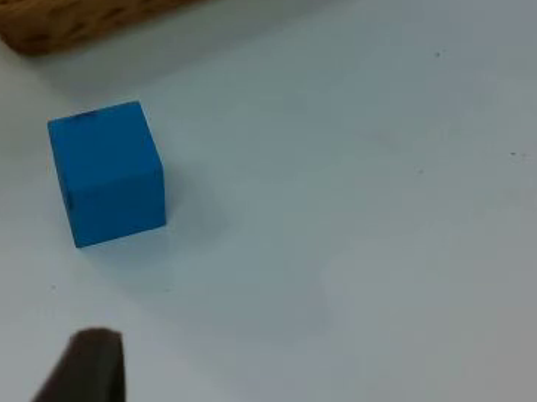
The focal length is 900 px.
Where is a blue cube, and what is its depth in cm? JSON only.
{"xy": [107, 172], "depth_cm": 44.1}
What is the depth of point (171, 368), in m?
0.426
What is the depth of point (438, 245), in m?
0.465
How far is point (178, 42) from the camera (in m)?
0.572
